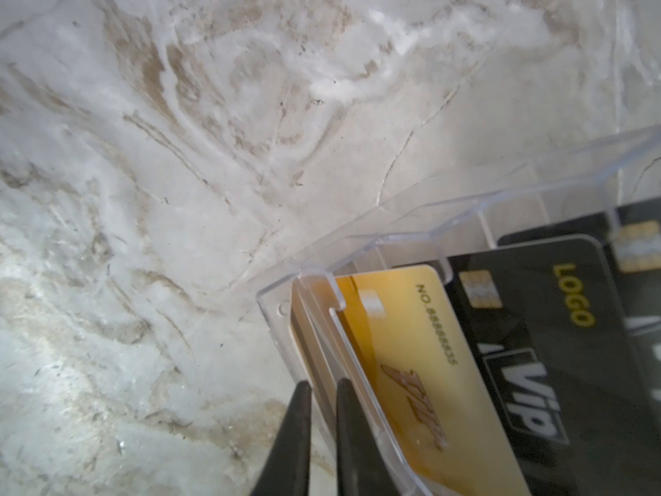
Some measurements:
lateral and vertical TCP move to the black Vip card near (534, 301)	right: 0.051 metres, then up: 0.040 metres
TCP correction for the gold credit card near (400, 324)	right: 0.023 metres, then up: 0.023 metres
forward end effector travel left to the gold credit card near (400, 324)	0.006 metres
